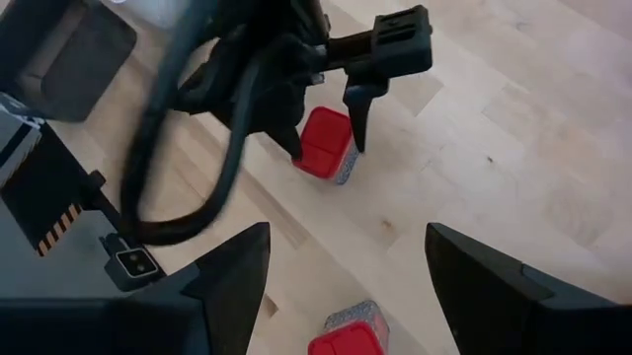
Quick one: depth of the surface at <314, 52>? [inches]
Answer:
I'd estimate 7.6 in.
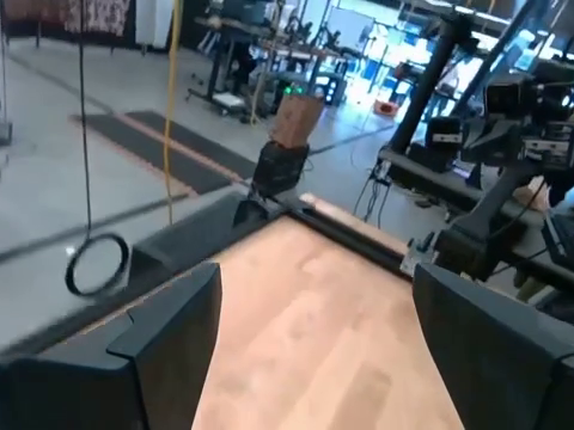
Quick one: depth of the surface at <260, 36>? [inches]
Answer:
I'd estimate 157.1 in.
